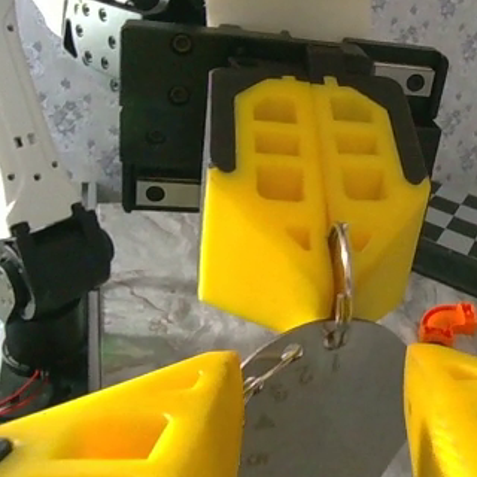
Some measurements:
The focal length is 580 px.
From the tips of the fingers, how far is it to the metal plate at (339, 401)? 27 millimetres
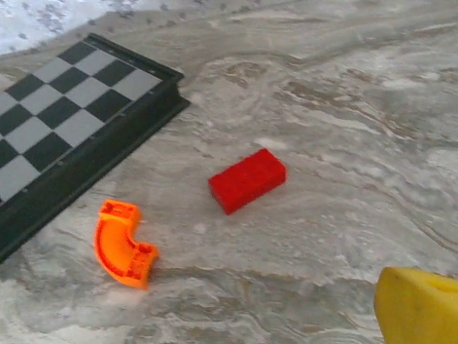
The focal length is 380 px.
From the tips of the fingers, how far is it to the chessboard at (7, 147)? 348 millimetres
